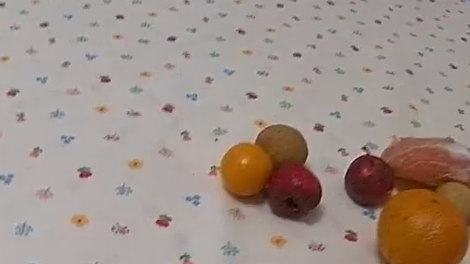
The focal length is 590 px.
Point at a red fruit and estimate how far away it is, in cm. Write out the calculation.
Position in the image: (369, 179)
Opposite edges: (357, 203), (380, 158)
Span in pixels = √((380 − 357)² + (203 − 158)²) = 51 px
Real span ≈ 2.5 cm
Depth = focal length × real span / span in pixels = 590 × 2.5 / 51 = 28.9 cm
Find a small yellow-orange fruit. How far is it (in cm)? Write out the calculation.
Position in the image: (246, 169)
Opposite edges: (230, 195), (259, 145)
Span in pixels = √((259 − 230)² + (195 − 145)²) = 58 px
Real span ≈ 2.7 cm
Depth = focal length × real span / span in pixels = 590 × 2.7 / 58 = 27.5 cm
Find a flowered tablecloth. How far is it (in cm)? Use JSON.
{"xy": [160, 58], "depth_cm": 37.1}
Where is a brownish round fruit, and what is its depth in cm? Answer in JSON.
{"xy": [282, 145], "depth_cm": 28.8}
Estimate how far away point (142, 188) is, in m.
0.272
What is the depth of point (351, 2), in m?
0.519
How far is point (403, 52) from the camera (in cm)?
45.4
